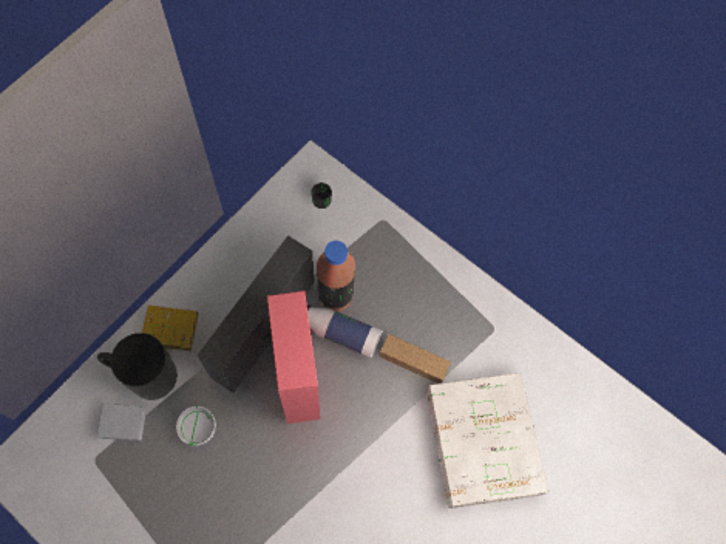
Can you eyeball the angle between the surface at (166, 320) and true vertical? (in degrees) 90
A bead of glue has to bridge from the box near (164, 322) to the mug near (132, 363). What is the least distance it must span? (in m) 0.009
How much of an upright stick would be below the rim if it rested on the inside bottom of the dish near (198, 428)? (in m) 0.015
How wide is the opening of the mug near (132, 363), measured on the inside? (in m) 0.073
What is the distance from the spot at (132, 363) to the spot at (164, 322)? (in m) 0.076
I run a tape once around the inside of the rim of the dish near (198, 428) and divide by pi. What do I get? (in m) 0.051
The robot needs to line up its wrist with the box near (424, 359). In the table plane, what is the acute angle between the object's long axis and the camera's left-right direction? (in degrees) 25
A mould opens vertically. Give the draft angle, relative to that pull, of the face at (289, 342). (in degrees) 90
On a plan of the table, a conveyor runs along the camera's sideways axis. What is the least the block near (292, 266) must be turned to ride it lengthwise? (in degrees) 57
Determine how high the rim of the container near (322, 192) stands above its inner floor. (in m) 0.026
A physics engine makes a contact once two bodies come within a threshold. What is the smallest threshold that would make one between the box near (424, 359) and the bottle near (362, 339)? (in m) 0.009
